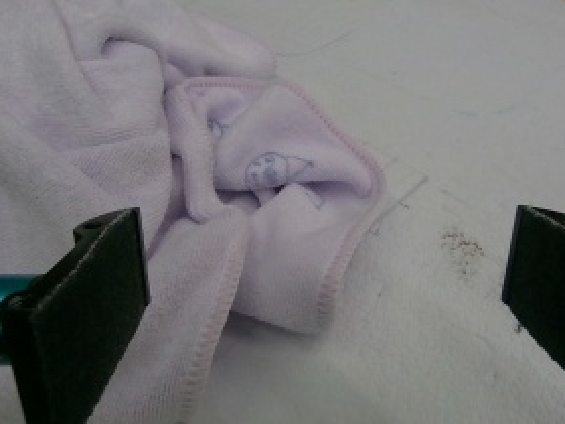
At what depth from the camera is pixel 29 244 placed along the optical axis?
0.489 ft

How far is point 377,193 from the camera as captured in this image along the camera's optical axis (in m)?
0.19

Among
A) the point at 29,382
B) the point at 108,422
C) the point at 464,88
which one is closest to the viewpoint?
the point at 29,382

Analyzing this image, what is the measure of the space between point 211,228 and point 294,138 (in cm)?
6.6

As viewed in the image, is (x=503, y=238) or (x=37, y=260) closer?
(x=37, y=260)

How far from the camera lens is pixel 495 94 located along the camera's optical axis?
271 mm

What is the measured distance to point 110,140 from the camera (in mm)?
166

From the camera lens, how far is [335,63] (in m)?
0.30

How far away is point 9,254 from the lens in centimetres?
14.9

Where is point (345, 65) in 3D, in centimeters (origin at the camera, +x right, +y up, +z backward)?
(4.2, 9.9, -29.8)

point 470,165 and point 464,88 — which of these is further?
point 464,88

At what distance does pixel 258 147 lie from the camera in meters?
0.20

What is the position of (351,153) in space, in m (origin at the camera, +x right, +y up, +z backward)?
(0.031, 0.027, -0.201)

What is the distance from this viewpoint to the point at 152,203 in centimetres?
16.7

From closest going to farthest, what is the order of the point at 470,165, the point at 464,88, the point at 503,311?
the point at 503,311
the point at 470,165
the point at 464,88

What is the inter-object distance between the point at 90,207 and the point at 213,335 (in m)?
0.06

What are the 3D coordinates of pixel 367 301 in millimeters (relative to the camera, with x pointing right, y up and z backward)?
(33, -35, -172)

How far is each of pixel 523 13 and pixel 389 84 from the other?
0.16 metres

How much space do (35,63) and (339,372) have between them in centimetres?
16.1

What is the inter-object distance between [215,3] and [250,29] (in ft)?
0.22

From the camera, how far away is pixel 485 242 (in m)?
0.19

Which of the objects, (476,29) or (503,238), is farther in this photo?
(476,29)

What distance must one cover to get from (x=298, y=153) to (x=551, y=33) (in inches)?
10.02
